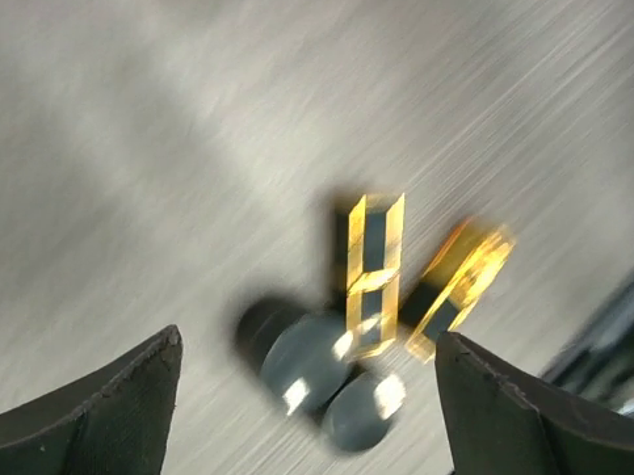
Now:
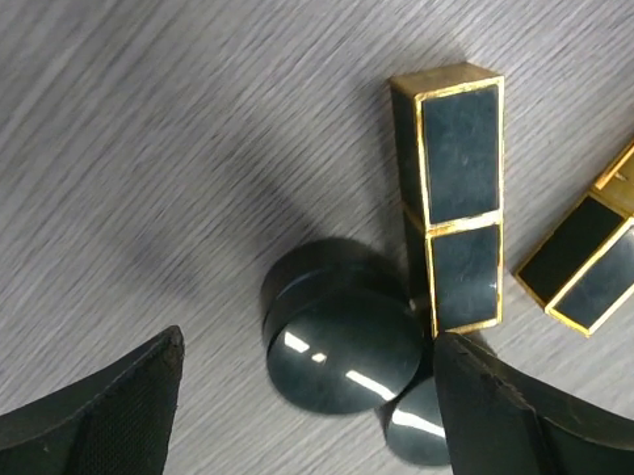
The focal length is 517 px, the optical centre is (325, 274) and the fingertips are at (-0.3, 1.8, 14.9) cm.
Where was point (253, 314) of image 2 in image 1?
[231, 341]
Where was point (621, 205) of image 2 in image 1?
[441, 281]
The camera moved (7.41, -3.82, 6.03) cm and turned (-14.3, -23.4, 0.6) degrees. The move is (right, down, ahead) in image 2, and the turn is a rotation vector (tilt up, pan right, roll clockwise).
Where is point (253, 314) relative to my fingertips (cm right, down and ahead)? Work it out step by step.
Match in image 1: (231, 341)
Lens distortion: small
With the camera's turn undone = (231, 341) rotated by (14.3, 23.4, -0.6) degrees = (446, 209)
Disparity in x = 446 - 253 = 193 px
Pixels from centre = 446 - 325 = 121 px
Depth = (focal length * move right - pixels from centre * move ahead) / disparity = (517 * 7.41 - 121 * 6.03) / 193 = (3830.97 - 729.63) / 193 = 3101.34 / 193 = 16.1 cm
Right of the camera = (x - centre x) * depth / focal length = (253 - 325) * 16.1 / 517 = -2.2 cm
Down from the camera = (y - centre y) * depth / focal length = (314 - 274) * 16.1 / 517 = 1.2 cm
Offset = (right, down, depth) - fingertips = (-2.2, 1.2, 16.1) - (-0.3, 1.8, 14.9) = (-1.9, -0.6, 1.2) cm
Would the fingertips close on that exact spot? maybe
